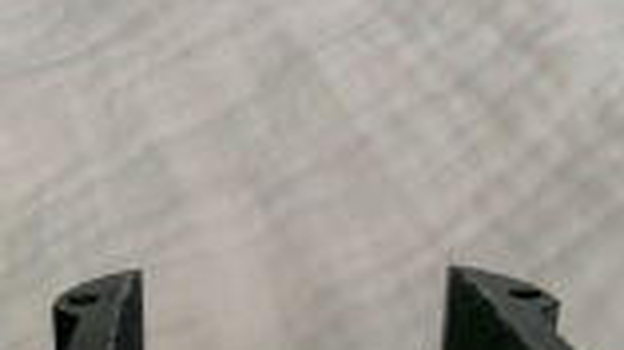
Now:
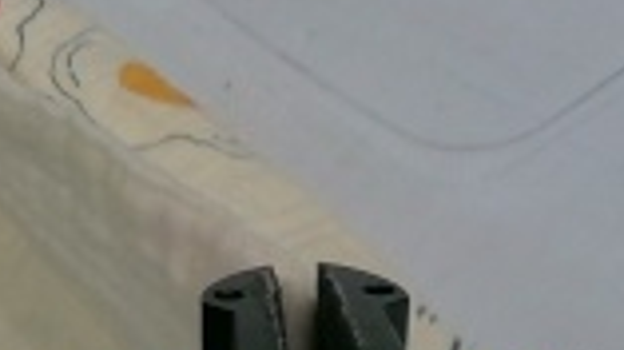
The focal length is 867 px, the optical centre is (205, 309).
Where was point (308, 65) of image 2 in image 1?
out of view
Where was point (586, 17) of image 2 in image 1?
out of view
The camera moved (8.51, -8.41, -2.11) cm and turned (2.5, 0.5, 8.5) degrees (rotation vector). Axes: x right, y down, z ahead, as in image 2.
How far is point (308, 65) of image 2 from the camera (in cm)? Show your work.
In image 1: out of view, so can't triangulate
Estimated depth ≈ 24.9 cm
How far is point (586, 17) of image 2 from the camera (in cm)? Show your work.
In image 1: out of view, so can't triangulate
Estimated depth ≈ 23.1 cm
